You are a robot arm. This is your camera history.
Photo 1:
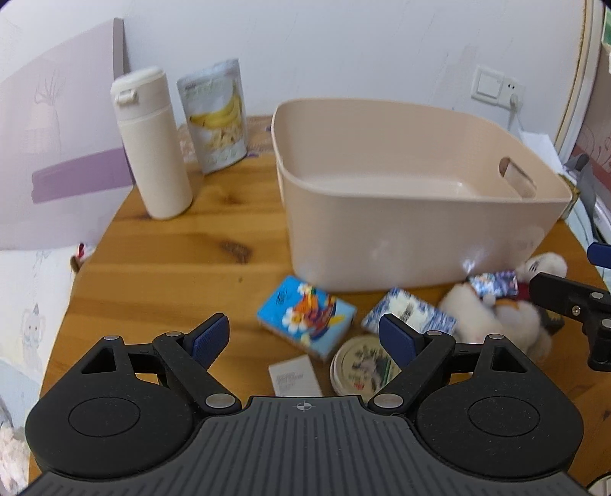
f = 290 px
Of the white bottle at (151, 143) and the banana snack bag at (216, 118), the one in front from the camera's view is the white bottle.
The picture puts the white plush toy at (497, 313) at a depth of 19 centimetres.
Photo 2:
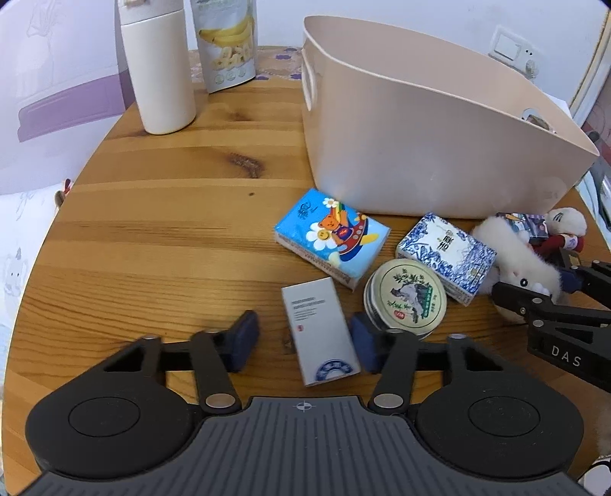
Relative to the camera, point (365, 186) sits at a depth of 18 centimetres.
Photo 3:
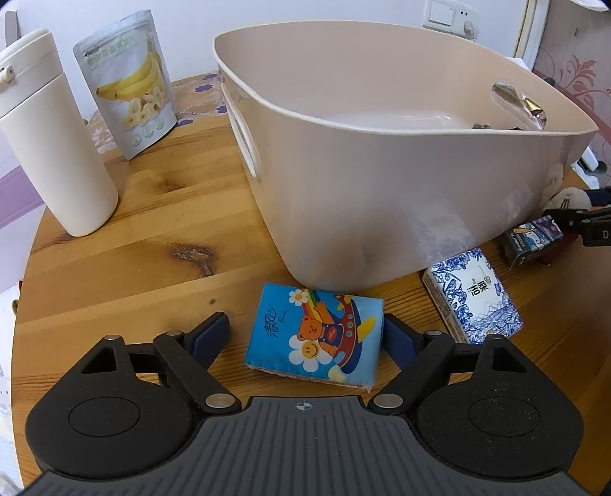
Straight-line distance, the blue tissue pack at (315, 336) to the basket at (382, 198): 7 centimetres.
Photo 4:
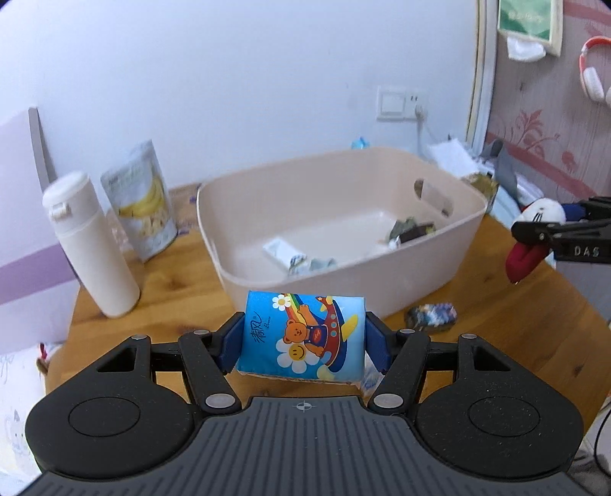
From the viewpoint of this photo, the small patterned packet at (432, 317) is 26 centimetres away.
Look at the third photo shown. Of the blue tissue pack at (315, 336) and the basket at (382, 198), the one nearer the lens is the basket.
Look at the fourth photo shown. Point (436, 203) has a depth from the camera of 35 centimetres.
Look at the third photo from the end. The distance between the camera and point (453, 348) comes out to 8 centimetres.
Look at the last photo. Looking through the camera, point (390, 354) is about 10 centimetres away.
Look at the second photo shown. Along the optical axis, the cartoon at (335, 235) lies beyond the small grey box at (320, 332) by 3 centimetres.
